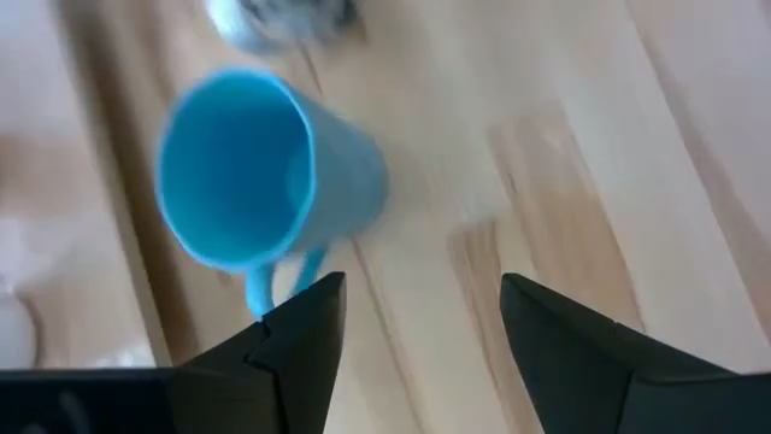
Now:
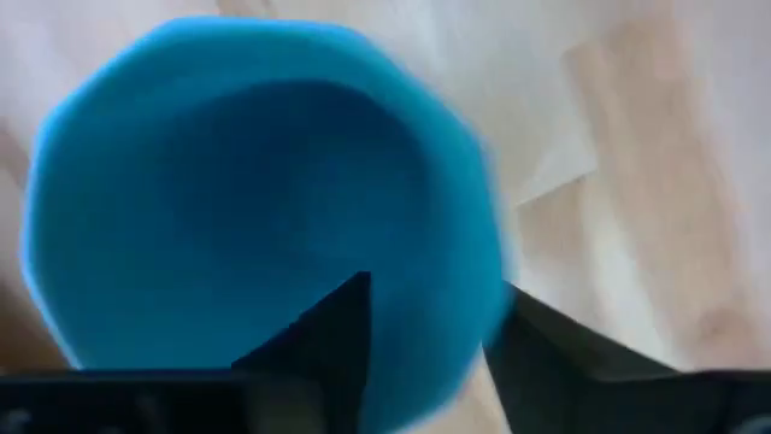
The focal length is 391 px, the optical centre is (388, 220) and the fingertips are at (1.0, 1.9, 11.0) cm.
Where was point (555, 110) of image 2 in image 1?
[479, 166]
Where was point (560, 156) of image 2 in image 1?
[481, 198]
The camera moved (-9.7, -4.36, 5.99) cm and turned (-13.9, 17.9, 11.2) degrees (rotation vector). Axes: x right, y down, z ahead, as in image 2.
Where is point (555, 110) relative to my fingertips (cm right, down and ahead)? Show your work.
In image 1: (479, 166)
Lens distortion: small
Without the rotation = (479, 166) rotated by (13.9, -17.9, -11.2) degrees = (335, 60)
Shift in x = 335 - 555 = -220 px
Pixels from centre = 335 - 388 = -53 px
Depth = (focal length · move right - pixels from centre · move ahead) / shift = (391 · (-9.7) - (-53) · 5.99) / (-220) = (-3792.7 - (-317.47)) / (-220) = -3475.23 / (-220) = 15.8 cm
Right of the camera = (x - centre x) · depth / focal length = (555 - 388) · 15.8 / 391 = 6.7 cm
Down from the camera = (y - centre y) · depth / focal length = (110 - 220) · 15.8 / 391 = -4.4 cm
Offset = (right, down, depth) - fingertips = (6.7, -4.4, 15.8) - (1.0, 1.9, 11.0) = (5.7, -6.3, 4.8) cm
Would closing now pinch that exact spot? no
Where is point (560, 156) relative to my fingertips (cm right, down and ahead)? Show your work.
In image 1: (481, 198)
Lens distortion: small
Without the rotation = (481, 198) rotated by (13.9, -17.9, -11.2) degrees = (343, 95)
Shift in x = 343 - 560 = -217 px
Pixels from centre = 343 - 388 = -45 px
Depth = (focal length · move right - pixels from centre · move ahead) / shift = (391 · (-9.7) - (-45) · 5.99) / (-217) = (-3792.7 - (-269.55)) / (-217) = -3523.15 / (-217) = 16.2 cm
Right of the camera = (x - centre x) · depth / focal length = (560 - 388) · 16.2 / 391 = 7.1 cm
Down from the camera = (y - centre y) · depth / focal length = (156 - 220) · 16.2 / 391 = -2.7 cm
Offset = (right, down, depth) - fingertips = (7.1, -2.7, 16.2) - (1.0, 1.9, 11.0) = (6.1, -4.6, 5.2) cm
Would closing now pinch that exact spot? no
